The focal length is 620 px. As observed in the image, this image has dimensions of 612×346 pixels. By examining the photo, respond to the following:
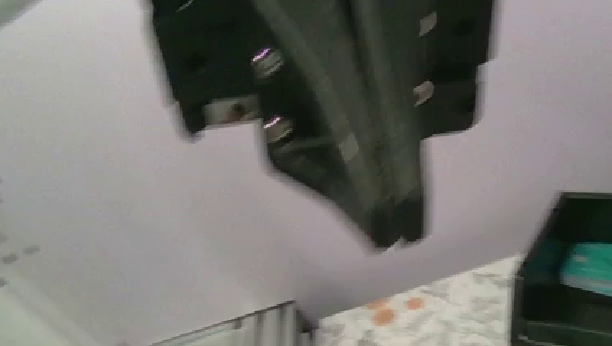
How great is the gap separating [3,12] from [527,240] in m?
0.62

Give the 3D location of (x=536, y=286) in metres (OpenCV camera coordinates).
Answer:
(0.223, 0.109, 0.572)

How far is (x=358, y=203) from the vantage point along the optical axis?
13.0cm

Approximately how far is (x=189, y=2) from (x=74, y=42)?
0.52m

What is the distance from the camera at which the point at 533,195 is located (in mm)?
715

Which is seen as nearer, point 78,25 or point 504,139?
point 78,25

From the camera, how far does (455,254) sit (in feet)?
2.45

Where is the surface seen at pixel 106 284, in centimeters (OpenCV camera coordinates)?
(-24.0, 13.7, 77.1)

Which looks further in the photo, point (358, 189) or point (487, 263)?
point (487, 263)

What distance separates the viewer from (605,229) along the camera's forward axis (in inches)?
24.26

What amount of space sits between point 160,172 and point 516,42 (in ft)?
1.33

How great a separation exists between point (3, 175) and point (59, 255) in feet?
0.36

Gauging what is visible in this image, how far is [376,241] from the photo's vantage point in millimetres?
128

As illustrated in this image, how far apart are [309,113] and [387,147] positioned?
0.05 meters

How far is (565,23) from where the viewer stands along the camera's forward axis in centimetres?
63.2

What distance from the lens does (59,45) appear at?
648 mm

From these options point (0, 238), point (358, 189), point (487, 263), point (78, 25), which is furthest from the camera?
point (487, 263)

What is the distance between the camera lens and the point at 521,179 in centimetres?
70.6

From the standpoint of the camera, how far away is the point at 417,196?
0.12m

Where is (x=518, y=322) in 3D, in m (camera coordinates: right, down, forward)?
(0.194, 0.136, 0.538)

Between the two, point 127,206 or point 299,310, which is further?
point 299,310

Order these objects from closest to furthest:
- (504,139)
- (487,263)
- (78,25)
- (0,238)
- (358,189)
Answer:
(358,189) → (0,238) → (78,25) → (504,139) → (487,263)

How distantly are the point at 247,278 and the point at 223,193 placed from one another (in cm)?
12.0
